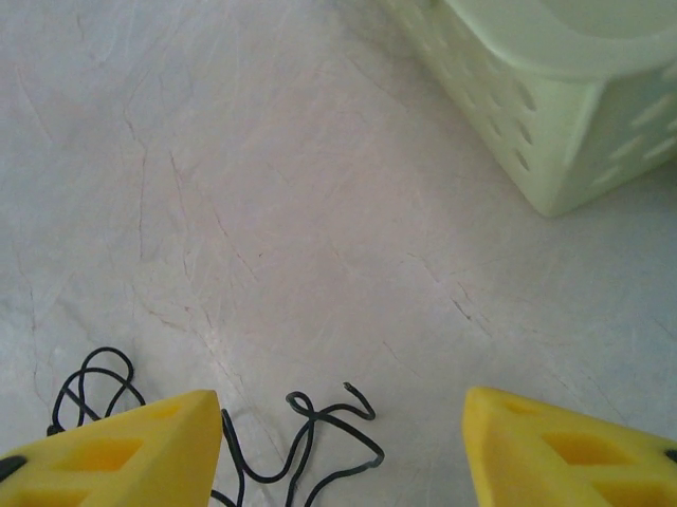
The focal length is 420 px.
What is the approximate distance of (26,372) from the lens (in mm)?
192

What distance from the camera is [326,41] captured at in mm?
192

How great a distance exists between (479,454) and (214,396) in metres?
0.06

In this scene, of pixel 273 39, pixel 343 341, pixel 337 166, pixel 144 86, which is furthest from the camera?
pixel 144 86

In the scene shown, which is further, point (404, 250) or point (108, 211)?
point (108, 211)

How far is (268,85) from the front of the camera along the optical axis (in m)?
0.20

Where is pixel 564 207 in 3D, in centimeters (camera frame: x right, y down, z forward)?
(7.1, -1.5, 12.8)

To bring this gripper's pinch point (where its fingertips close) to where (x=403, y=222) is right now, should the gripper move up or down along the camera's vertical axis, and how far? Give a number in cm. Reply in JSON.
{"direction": "up", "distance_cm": 4.7}

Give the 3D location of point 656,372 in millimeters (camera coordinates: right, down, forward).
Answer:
(90, 33, 115)

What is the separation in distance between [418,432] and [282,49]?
0.585 ft

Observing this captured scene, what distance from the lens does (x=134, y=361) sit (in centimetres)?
17.4

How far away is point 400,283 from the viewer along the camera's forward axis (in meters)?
0.15

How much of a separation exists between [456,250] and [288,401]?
0.08 m

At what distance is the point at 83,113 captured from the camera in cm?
23.8

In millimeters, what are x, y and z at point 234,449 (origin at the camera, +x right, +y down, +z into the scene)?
(-35, 69, 147)

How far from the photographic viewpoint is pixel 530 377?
125 mm

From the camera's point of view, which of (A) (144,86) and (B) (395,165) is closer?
(B) (395,165)

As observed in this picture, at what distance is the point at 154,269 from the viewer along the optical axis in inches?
7.29

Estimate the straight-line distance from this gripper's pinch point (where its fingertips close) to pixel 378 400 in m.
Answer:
0.05

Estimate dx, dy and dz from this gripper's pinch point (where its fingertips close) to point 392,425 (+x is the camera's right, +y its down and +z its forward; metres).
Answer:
(0.018, 0.020, 0.041)

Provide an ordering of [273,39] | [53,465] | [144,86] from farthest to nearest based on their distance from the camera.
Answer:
[144,86] → [273,39] → [53,465]

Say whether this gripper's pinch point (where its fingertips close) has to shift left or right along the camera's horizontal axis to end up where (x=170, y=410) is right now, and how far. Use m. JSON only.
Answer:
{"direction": "left", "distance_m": 0.033}

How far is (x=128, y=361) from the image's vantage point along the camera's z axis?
0.570ft

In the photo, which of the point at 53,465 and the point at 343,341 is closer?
the point at 53,465

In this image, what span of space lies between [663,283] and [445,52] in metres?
0.10

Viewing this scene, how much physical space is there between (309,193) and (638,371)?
12.5 centimetres

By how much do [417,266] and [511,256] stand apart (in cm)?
3.1
